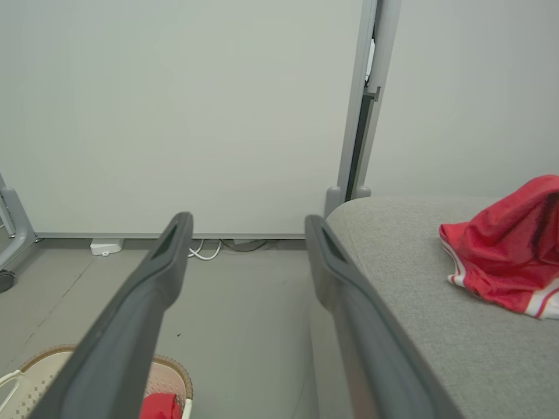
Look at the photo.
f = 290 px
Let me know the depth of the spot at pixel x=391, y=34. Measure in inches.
Depth: 24.2 in.
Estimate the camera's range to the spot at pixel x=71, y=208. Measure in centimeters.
The depth is 78.5 cm.
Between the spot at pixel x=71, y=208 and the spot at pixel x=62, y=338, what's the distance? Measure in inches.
~14.7 in
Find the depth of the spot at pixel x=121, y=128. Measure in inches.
Depth: 26.7 in.
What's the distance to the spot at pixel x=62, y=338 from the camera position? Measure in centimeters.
That's 60.3 cm.
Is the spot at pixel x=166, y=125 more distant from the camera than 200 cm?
Nope.
